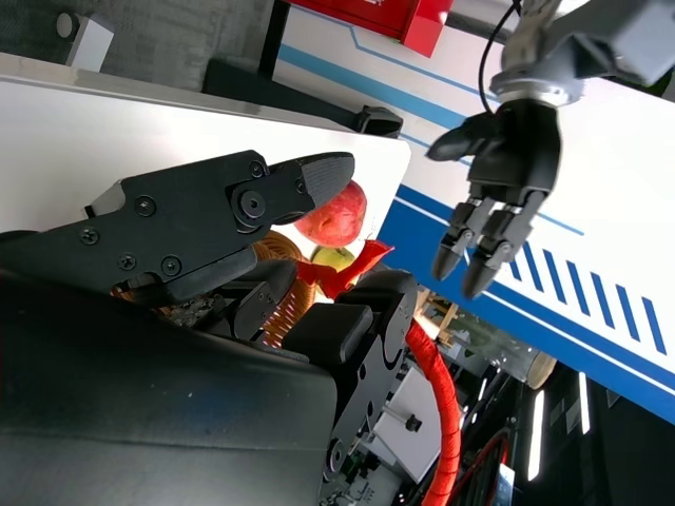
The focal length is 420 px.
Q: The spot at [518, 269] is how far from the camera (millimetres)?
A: 1200
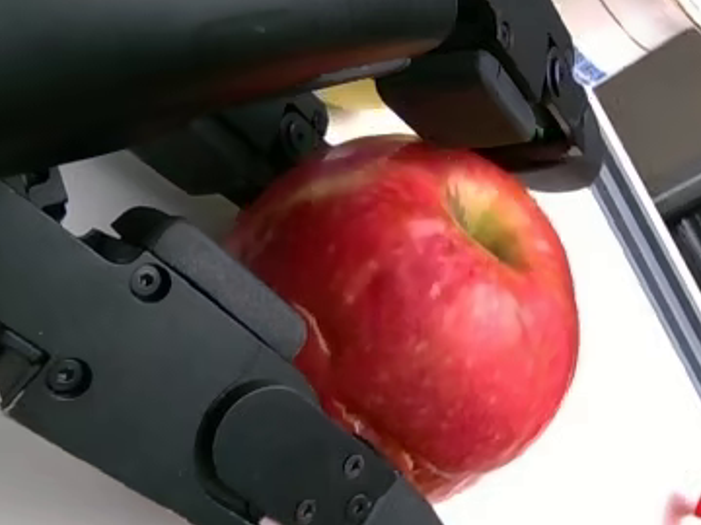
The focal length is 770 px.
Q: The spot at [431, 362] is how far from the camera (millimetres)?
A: 125
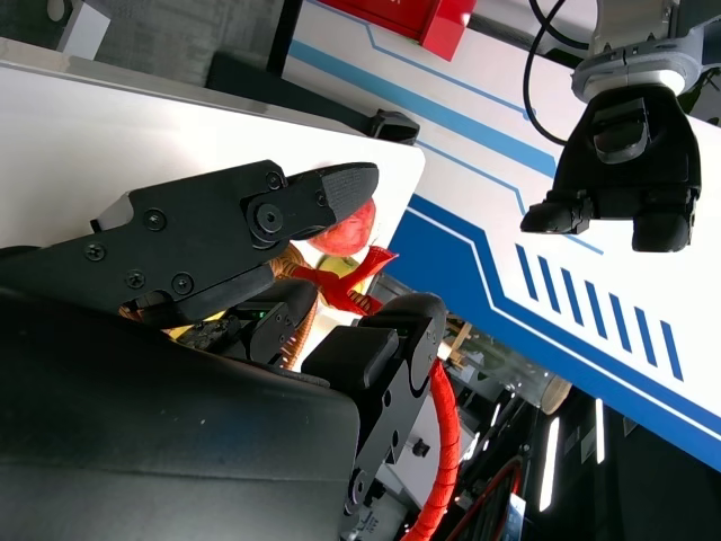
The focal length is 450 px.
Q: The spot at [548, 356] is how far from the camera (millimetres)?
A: 1270
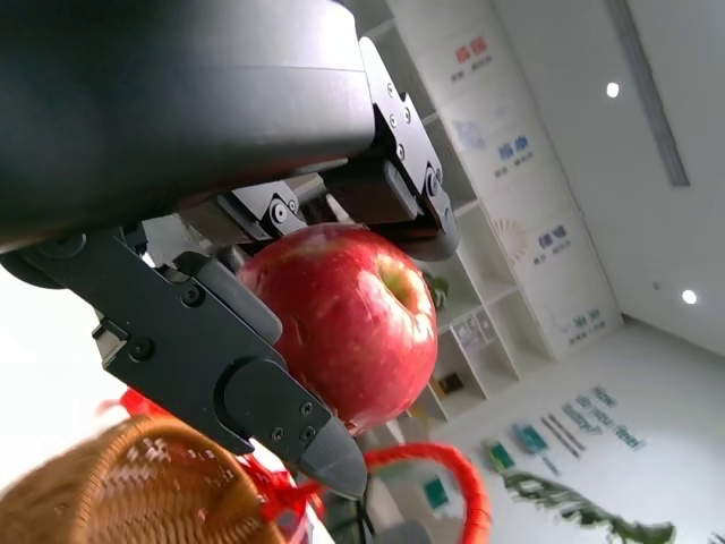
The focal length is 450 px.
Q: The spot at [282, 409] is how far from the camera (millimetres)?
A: 101
